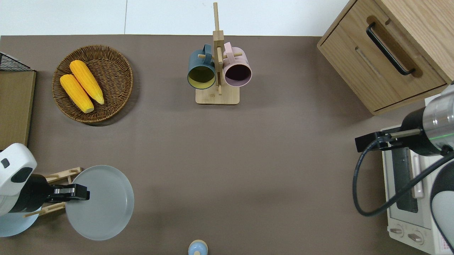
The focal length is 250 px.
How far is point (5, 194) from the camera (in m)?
0.42
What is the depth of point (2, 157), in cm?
43.9
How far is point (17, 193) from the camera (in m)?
0.43
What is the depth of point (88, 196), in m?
0.59
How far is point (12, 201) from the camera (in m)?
0.43
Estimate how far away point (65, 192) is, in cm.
51.6
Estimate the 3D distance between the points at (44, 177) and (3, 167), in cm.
8.1
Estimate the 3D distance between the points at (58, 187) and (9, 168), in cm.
10.5
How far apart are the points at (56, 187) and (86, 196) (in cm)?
9.5
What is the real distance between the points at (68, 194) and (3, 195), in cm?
14.3
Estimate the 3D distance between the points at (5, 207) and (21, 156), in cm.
8.9
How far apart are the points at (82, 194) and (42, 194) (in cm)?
9.0
